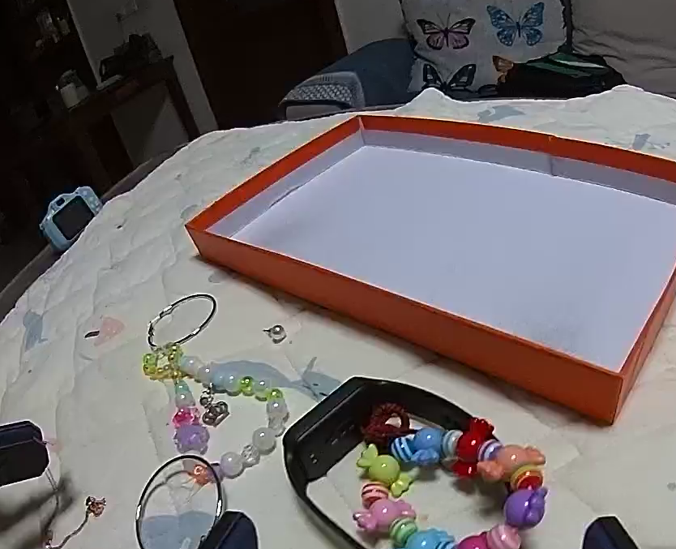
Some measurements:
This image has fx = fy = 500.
**Identify the one closer to the camera: the spot at pixel <253, 299> or the spot at pixel <220, 72>.**
spot at pixel <253, 299>

**Tell me if the spot at pixel <496, 18> is beyond 380 centimetres from the camera. Reply YES or NO.**
NO.

**Calculate the distance from the spot at pixel <599, 174> to the spot at pixel <577, 195>. I need it in centimetres. Just the number.**
2.4

**Compute the depth of the spot at pixel <526, 423> in camera coordinates. I need it in centimetres. Just the number.**
17.3

**The spot at pixel <577, 195> vs the spot at pixel <80, 538>, which is nearer the lens?**
spot at pixel <80, 538>

